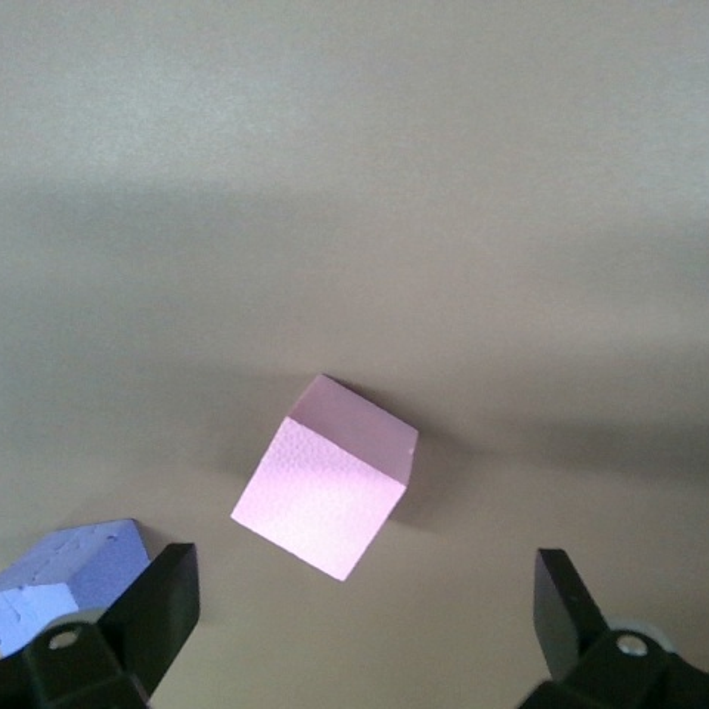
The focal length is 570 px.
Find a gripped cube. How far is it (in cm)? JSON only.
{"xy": [79, 569], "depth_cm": 30.1}
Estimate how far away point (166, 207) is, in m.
0.28
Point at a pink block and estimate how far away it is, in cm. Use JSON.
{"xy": [325, 488], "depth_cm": 24.9}
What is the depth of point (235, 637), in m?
0.36
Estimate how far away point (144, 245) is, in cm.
29.1
